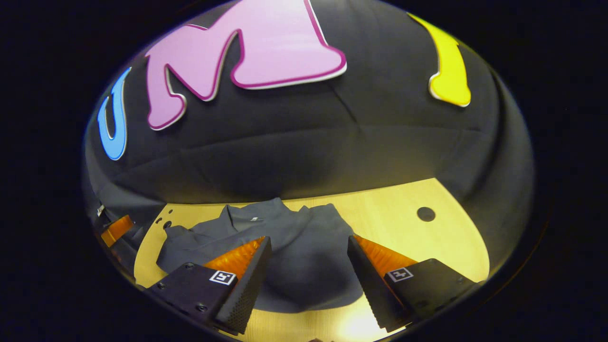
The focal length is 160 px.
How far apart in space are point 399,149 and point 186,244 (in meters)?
0.606

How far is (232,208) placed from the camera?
1.300ft

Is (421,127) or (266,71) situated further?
(421,127)

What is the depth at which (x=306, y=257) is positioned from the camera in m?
0.244

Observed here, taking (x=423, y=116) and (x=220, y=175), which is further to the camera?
(x=220, y=175)

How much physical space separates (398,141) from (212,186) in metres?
0.458

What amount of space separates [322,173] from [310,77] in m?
0.222

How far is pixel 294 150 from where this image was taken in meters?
0.270

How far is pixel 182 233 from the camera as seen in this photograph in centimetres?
30.9

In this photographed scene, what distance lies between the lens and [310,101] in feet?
0.640

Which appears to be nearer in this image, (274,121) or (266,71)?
(266,71)

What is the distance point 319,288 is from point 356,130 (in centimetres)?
31.4

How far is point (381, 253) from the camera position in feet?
0.305

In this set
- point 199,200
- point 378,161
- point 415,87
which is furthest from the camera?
point 199,200

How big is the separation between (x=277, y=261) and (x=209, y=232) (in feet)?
0.785

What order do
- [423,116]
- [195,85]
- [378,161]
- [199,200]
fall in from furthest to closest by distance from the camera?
[199,200] > [378,161] > [423,116] > [195,85]

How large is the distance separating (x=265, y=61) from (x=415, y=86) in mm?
240

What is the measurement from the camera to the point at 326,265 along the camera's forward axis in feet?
0.753

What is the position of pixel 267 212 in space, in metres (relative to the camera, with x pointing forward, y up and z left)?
(0.378, -0.112, 0.099)

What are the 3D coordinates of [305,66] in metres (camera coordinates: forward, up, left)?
(0.147, 0.157, 0.000)

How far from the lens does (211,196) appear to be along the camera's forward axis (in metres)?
0.396

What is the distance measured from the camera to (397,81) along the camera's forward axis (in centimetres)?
16.2

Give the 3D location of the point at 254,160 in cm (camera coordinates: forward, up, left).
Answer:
(28.2, 3.1, 9.8)
